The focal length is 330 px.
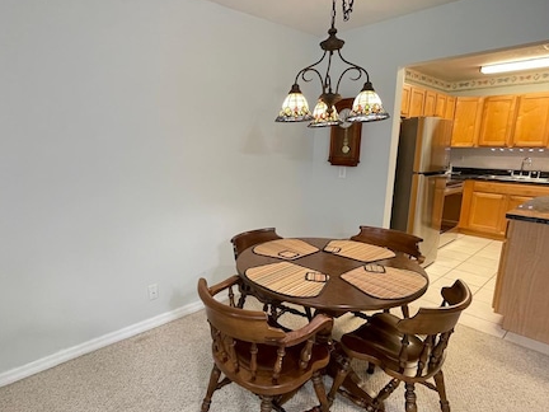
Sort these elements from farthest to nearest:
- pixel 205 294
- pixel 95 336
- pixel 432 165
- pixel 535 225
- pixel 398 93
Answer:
pixel 432 165 → pixel 398 93 → pixel 535 225 → pixel 95 336 → pixel 205 294

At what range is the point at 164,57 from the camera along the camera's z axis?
226 cm

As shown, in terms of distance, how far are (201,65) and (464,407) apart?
2774 mm

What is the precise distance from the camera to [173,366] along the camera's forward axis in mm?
2021

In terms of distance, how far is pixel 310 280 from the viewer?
1652mm

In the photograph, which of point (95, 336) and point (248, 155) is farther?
point (248, 155)

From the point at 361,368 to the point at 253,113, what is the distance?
2.17 metres

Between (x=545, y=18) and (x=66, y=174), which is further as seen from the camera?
(x=545, y=18)

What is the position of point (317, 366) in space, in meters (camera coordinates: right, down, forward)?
(0.18, 0.71, 1.46)

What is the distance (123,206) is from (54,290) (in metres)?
0.68

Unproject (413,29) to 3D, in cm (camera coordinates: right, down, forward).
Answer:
(112, -145, 286)

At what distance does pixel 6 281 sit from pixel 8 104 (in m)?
0.99

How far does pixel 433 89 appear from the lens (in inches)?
214

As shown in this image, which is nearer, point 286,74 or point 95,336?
point 95,336

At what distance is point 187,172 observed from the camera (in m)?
2.52

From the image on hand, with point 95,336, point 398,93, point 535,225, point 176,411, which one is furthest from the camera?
point 398,93

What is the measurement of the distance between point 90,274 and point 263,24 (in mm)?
2478

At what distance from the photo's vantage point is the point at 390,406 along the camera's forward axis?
1849mm

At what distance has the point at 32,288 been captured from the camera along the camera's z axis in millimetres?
1822

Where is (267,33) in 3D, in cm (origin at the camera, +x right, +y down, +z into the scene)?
(-8, -153, 295)

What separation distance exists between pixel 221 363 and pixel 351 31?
3.10 meters

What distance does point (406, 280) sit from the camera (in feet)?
5.63

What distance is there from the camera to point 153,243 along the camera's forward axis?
2393mm
